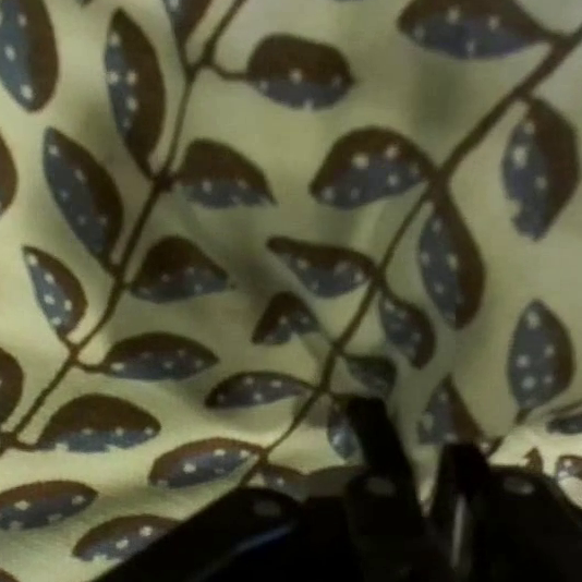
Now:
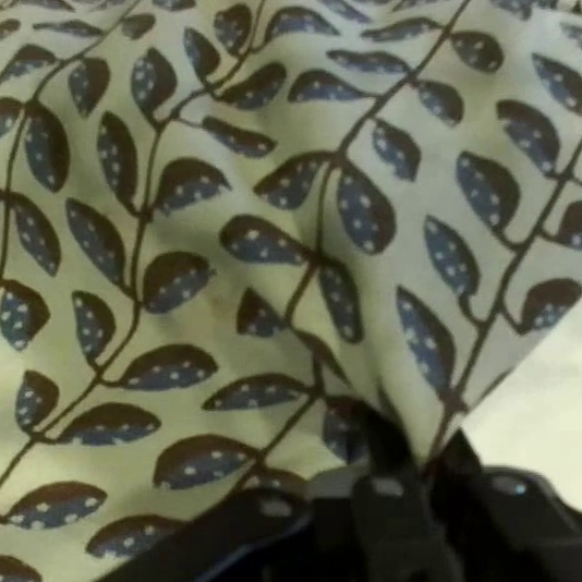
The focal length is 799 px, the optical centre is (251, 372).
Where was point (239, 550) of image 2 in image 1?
on the gripper
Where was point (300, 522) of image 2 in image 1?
on the gripper
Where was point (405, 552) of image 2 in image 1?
on the gripper
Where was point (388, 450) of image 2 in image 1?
on the gripper
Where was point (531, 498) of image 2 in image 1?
on the gripper
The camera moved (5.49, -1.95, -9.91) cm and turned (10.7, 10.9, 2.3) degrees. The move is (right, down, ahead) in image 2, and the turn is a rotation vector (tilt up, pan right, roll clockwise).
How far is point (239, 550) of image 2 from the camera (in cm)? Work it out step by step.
Same point in image 1: it moves with the camera, so can't triangulate
Estimated depth ~ 10.9 cm
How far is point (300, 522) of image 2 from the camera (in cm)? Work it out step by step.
Same point in image 1: it moves with the camera, so can't triangulate
Estimated depth ~ 11.8 cm
